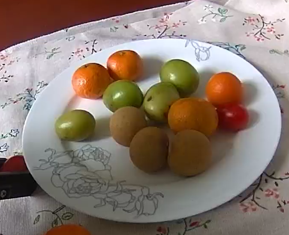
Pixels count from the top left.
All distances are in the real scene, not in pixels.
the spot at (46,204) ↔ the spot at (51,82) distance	13 cm.
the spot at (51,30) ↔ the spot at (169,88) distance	21 cm.
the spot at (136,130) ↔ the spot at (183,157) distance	4 cm.
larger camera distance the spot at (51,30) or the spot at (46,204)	The spot at (51,30).
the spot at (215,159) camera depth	21 cm.
